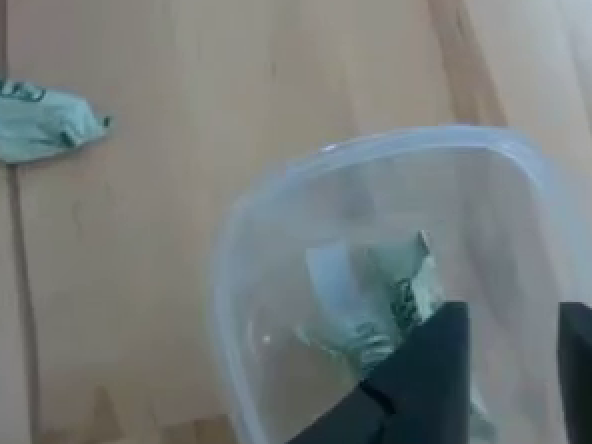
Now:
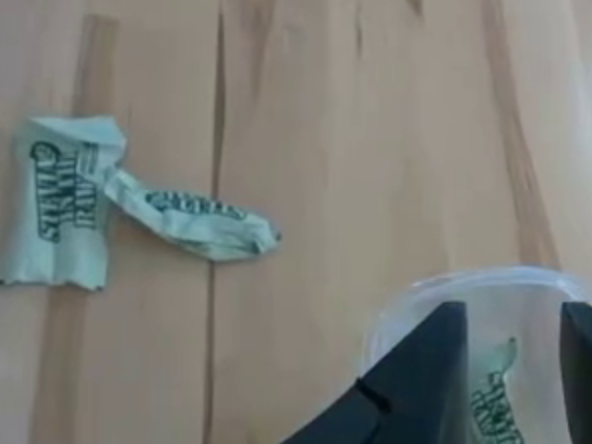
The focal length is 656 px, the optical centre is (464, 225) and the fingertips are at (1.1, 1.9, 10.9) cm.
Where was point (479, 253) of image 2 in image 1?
[397, 111]
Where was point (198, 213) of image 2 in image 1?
out of view
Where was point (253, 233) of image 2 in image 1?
[60, 118]
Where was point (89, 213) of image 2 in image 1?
out of view
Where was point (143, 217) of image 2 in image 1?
out of view
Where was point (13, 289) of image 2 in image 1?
out of view
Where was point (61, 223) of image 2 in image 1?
out of view
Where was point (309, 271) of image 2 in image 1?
[157, 159]
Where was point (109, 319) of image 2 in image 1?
out of view
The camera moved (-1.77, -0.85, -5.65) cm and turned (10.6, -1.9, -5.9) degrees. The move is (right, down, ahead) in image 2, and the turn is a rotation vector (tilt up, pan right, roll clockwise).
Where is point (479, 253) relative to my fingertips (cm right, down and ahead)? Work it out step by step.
Match in image 1: (397, 111)
Lens distortion: small
Corrected for the turn = (397, 111) rotated by (-10.6, 1.9, 5.9) degrees = (425, 228)
Shift in x = 425 - 479 = -54 px
Pixels from centre = 425 - 464 = -39 px
Depth = (focal length * move right - pixels from centre * move ahead) / shift = (656 * (-1.77) - (-39) * (-5.65)) / (-54) = (-1161.12 - 220.35) / (-54) = -1381.47 / (-54) = 25.6 cm
Right of the camera = (x - centre x) * depth / focal length = (479 - 464) * 25.6 / 656 = 0.6 cm
Down from the camera = (y - centre y) * depth / focal length = (253 - 225) * 25.6 / 656 = 1.1 cm
Offset = (right, down, depth) - fingertips = (0.6, 1.1, 25.6) - (1.1, 1.9, 10.9) = (-0.5, -0.8, 14.7) cm
Is that point where the fingertips would close? no
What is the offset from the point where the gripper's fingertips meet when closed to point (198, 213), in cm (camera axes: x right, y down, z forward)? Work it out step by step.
Match in image 1: out of view, so can't triangulate
Estimated depth: about 20.4 cm
Right of the camera = (x - centre x) * depth / focal length = (198 - 464) * 20.4 / 656 = -8.3 cm
Down from the camera = (y - centre y) * depth / focal length = (213 - 225) * 20.4 / 656 = -0.4 cm
Offset = (right, down, depth) - fingertips = (-8.3, -0.4, 20.4) - (1.1, 1.9, 10.9) = (-9.4, -2.3, 9.5) cm
Is that point where the fingertips would close? no
